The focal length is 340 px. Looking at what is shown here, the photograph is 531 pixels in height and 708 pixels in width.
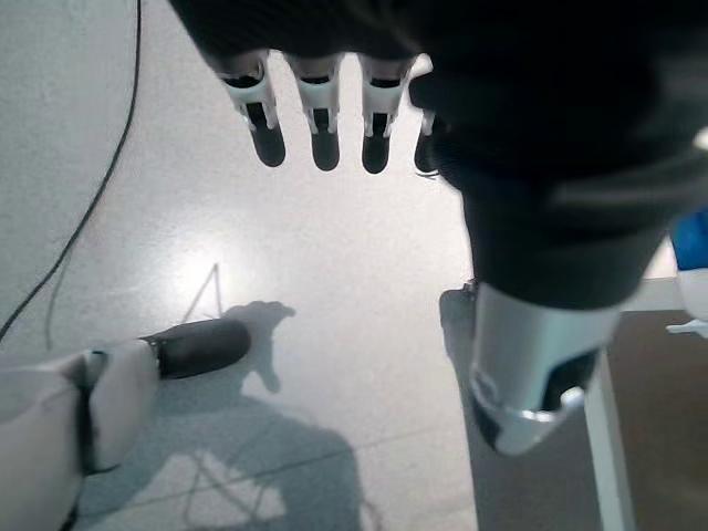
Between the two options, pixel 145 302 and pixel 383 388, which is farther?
pixel 383 388

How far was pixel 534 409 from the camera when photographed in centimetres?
8.6

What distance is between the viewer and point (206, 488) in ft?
1.589

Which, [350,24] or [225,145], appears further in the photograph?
[225,145]

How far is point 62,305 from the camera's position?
461mm

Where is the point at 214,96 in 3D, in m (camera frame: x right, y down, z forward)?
(-0.226, -0.292, 0.542)

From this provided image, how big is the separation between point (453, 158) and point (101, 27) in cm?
68.5

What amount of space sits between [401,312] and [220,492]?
1.224ft

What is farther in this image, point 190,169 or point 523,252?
point 190,169

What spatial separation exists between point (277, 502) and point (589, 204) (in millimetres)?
584

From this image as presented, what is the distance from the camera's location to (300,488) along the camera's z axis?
1.705 ft

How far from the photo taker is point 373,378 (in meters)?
0.561

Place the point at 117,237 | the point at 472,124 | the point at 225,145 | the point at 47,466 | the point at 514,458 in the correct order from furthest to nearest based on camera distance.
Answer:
the point at 514,458
the point at 225,145
the point at 117,237
the point at 47,466
the point at 472,124

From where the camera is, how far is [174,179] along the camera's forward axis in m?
0.515

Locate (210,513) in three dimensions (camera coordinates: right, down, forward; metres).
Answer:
(-0.207, 0.317, 0.485)

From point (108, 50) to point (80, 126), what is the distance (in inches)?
4.88

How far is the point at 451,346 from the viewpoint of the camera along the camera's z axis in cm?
60.7

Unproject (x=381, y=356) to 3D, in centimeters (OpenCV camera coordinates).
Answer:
(3.4, 11.7, 57.0)

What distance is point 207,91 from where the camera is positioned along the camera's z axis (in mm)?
540

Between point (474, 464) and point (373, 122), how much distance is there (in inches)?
23.25

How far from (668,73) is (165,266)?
21.99 inches

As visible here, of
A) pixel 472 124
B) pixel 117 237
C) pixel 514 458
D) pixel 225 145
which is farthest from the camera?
pixel 514 458

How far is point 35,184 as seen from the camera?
46.4 centimetres
